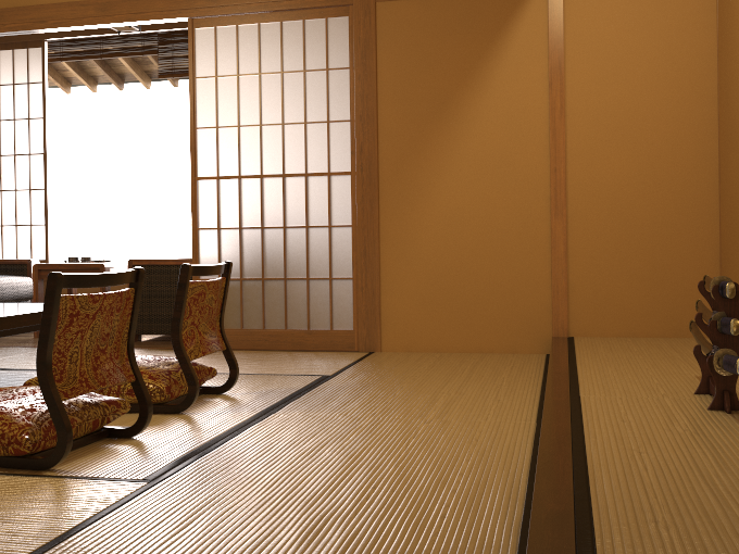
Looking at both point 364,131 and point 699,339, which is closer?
point 699,339

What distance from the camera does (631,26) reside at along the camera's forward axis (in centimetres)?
505

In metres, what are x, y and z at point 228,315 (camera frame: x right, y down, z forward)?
(-1.17, 0.32, 7.97)

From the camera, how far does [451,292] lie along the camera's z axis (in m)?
5.29

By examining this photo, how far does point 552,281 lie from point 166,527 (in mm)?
3433

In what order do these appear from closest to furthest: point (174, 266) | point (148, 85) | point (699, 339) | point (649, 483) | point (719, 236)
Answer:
point (649, 483)
point (699, 339)
point (719, 236)
point (174, 266)
point (148, 85)

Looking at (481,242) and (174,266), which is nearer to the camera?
(481,242)

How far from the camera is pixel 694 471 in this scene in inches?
86.7

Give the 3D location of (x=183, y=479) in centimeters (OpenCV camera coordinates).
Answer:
(-49, 53, 251)

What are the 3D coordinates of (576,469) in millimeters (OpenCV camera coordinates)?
(464, 434, 2220)

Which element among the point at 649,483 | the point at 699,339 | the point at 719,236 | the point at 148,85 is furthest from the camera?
the point at 148,85

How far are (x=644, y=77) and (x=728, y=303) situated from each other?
7.88 ft

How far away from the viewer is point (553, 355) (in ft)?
14.3

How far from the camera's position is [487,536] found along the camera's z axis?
2.03 metres

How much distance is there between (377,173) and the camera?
5328 millimetres

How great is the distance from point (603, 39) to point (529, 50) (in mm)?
377

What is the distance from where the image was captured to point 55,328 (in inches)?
102

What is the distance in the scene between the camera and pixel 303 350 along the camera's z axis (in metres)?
5.49

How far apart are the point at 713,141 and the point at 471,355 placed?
1642 mm

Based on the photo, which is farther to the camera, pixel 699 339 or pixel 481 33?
pixel 481 33

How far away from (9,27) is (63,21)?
371mm

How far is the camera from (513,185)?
17.1ft

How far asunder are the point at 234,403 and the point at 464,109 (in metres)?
2.32
